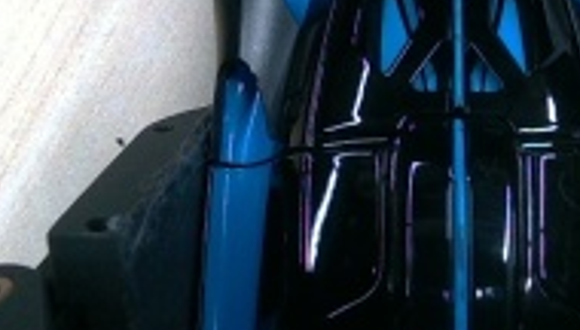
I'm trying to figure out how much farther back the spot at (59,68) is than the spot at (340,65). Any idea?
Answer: 40 mm
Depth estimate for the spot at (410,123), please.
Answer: 75 mm
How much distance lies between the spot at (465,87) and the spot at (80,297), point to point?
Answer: 45 mm
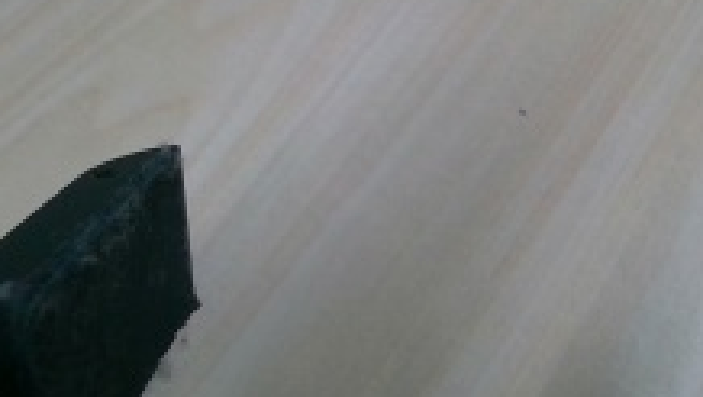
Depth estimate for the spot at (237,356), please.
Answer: 146 mm
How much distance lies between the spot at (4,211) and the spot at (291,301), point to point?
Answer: 69 mm
